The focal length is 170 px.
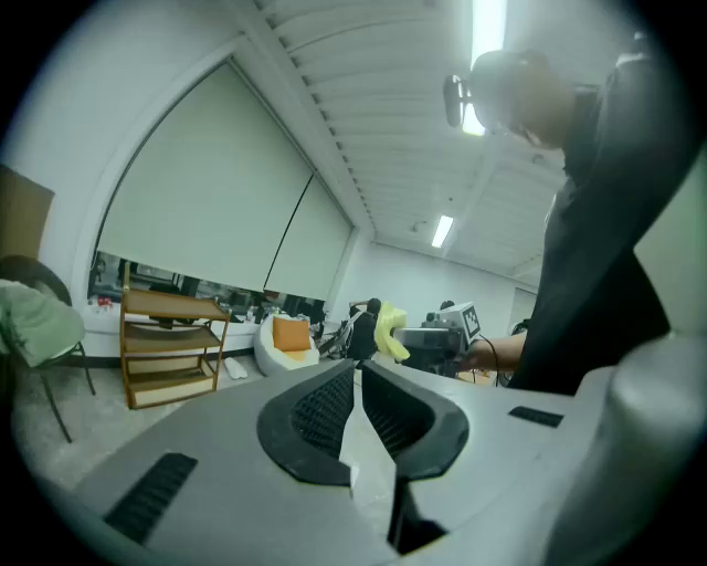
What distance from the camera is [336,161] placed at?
6.787ft

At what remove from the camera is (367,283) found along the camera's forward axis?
162.74 inches

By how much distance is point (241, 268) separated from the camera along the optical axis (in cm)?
157.4

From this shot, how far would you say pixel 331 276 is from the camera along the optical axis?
351.0 cm

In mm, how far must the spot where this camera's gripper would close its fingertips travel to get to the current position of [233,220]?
1819

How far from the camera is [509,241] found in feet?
7.621

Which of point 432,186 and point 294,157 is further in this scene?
point 432,186

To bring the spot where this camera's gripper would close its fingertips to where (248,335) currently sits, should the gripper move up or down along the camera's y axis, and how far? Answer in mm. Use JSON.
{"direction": "down", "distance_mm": 570}

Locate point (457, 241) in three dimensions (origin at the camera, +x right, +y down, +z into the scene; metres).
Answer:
(2.129, -0.806, 3.135)

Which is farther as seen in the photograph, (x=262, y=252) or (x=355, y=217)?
(x=355, y=217)

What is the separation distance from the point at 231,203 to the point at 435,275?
4056mm

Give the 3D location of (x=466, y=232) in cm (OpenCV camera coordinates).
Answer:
(205.3, -88.0, 271.1)

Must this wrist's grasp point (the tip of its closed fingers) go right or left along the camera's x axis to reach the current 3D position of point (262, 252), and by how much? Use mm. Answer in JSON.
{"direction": "left", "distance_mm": 1092}

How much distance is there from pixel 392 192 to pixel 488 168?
1.530m

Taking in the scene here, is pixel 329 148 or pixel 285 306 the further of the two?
pixel 285 306

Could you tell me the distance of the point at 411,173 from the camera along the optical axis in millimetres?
2006

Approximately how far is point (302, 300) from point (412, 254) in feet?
9.374

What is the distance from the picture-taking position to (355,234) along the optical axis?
12.246 feet

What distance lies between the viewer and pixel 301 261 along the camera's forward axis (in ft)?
8.112

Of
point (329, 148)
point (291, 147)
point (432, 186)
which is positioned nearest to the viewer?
point (291, 147)

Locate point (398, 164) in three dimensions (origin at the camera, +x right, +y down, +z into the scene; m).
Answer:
(0.564, -1.549, 1.935)

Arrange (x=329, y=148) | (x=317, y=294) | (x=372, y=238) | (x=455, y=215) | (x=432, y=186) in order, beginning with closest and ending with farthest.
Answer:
(x=329, y=148), (x=432, y=186), (x=455, y=215), (x=317, y=294), (x=372, y=238)

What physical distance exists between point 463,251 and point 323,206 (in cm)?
315.0

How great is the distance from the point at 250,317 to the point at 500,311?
4932mm

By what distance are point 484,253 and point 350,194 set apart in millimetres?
3052

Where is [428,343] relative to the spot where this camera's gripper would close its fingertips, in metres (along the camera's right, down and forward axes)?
(0.110, 0.050, 0.141)

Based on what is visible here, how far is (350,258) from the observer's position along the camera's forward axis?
3.656 m
